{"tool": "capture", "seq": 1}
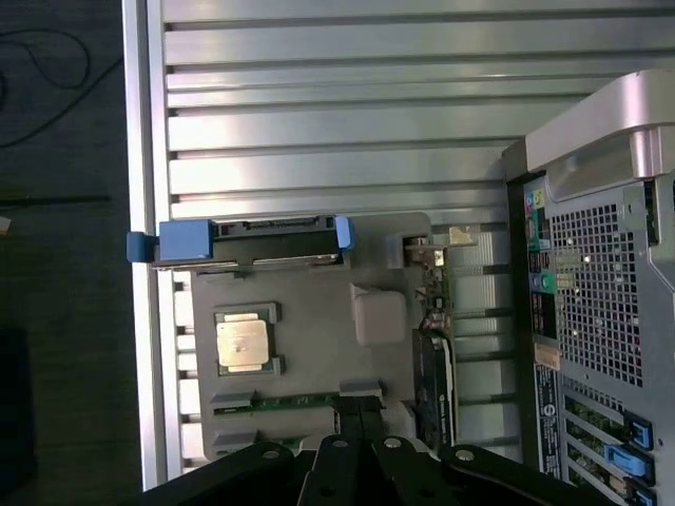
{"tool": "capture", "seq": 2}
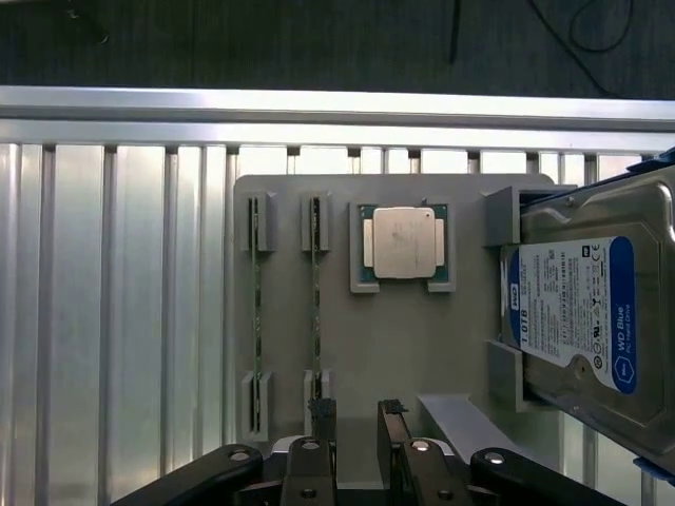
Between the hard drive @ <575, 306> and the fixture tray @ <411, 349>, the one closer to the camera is the hard drive.
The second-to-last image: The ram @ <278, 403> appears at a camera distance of 35.2 cm.
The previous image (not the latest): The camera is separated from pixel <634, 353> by 24.5 cm.
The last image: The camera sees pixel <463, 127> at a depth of 27.9 cm.
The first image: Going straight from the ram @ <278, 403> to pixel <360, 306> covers 16.4 cm.
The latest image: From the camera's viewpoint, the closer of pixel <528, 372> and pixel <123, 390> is pixel <528, 372>.
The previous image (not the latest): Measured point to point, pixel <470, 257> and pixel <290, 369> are 19.3 cm apart.
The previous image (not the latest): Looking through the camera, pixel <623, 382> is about 25.5 cm away.
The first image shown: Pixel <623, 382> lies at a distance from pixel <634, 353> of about 2.3 cm.
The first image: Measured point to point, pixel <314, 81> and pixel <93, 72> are 117.9 cm apart.
